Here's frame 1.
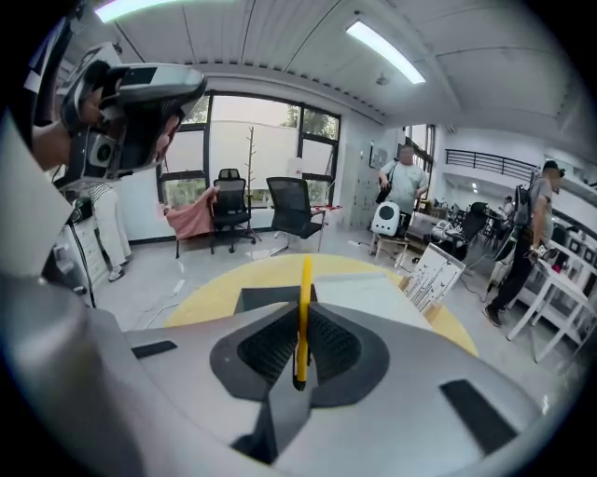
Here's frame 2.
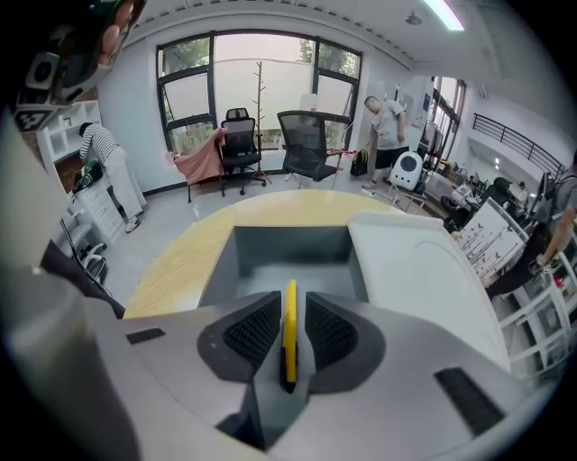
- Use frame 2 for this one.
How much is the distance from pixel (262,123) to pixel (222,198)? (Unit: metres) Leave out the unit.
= 1.57
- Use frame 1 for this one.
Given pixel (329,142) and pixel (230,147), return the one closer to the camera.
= pixel (230,147)
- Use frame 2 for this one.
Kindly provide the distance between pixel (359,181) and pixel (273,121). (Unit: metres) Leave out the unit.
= 1.99
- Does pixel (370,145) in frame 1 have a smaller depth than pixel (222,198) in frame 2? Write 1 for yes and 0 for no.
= 0
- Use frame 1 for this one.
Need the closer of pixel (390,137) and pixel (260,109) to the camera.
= pixel (260,109)
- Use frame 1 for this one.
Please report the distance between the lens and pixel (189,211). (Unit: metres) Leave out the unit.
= 1.41
